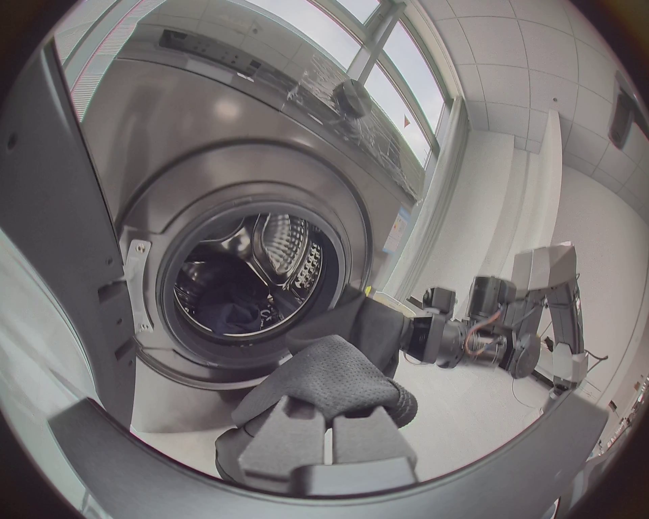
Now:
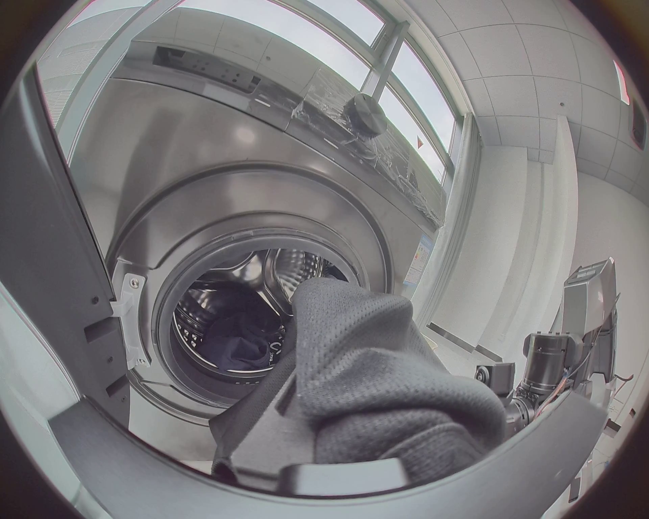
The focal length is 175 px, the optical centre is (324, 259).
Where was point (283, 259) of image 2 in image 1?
[271, 228]
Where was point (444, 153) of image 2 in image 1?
[430, 133]
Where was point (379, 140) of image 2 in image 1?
[363, 121]
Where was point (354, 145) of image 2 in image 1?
[341, 125]
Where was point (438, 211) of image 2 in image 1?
[416, 186]
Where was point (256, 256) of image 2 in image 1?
[244, 228]
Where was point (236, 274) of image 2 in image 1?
[225, 246]
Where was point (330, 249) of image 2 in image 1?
[318, 215]
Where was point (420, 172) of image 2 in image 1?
[401, 151]
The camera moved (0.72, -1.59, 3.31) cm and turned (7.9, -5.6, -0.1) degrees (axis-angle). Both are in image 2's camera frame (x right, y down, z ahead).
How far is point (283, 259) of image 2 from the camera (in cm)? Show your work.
Match in image 1: (271, 228)
Lens distortion: small
Corrected for the turn = (271, 228) rotated by (-7.9, 5.6, 0.1) degrees = (290, 253)
Disparity in x = 290 - 283 = 7 px, too small to triangulate
Estimated depth ≈ 50.5 cm
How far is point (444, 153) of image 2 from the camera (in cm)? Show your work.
Match in image 1: (430, 133)
Lens distortion: too large to triangulate
Estimated depth ≈ 158.0 cm
